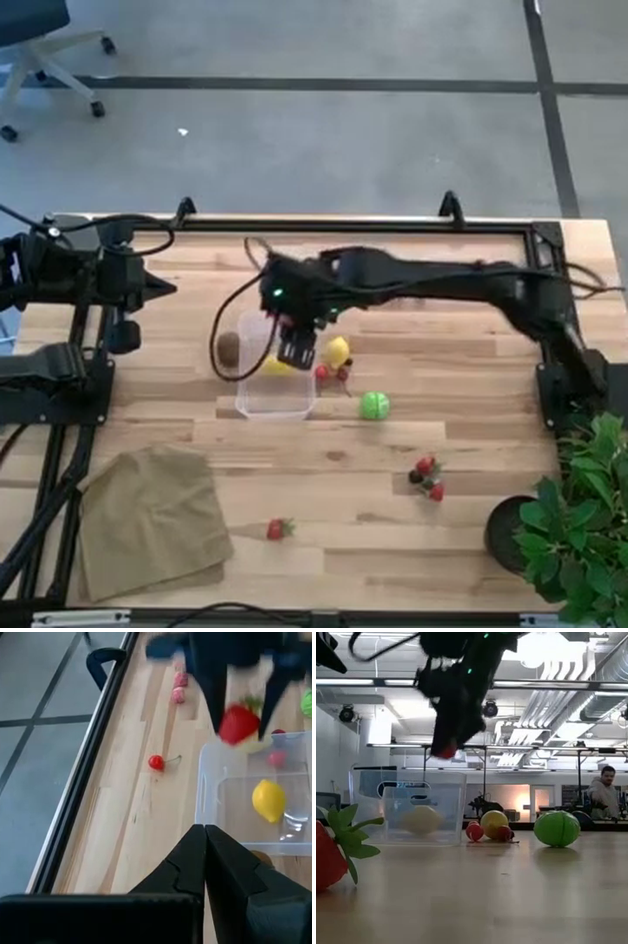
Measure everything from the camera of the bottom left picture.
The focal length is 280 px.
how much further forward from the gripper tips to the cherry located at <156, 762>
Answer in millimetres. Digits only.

345

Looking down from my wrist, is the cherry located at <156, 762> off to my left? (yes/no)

Yes.

